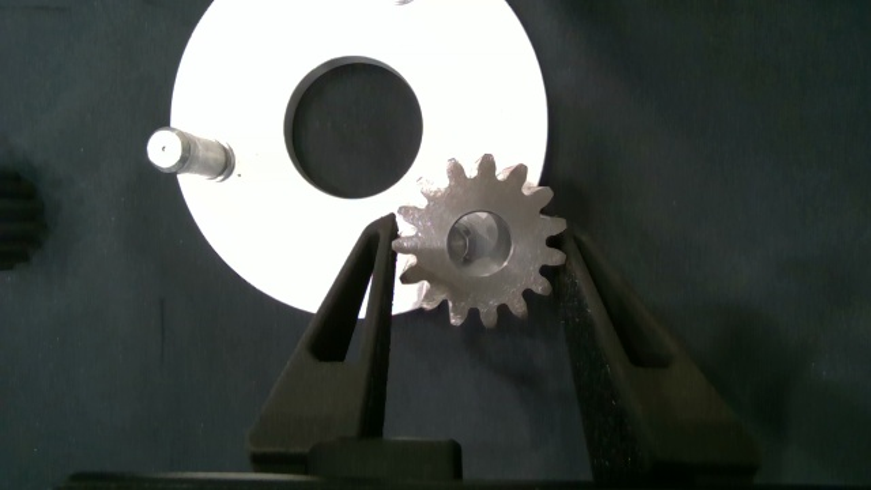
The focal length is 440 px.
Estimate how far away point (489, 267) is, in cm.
10.4
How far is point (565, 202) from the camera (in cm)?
16.1
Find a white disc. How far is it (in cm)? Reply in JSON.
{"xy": [282, 229], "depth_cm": 15.9}
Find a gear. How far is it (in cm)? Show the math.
Pixel: (479, 249)
Edges: (422, 300), (541, 187)
Apparent size = √((541 - 422)² + (300 - 187)²) = 164 px
True size ≈ 3.8 cm
Depth = focal length × true size / apparent size = 440 × 3.8 / 164 = 10.2 cm
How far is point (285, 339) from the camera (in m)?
0.171
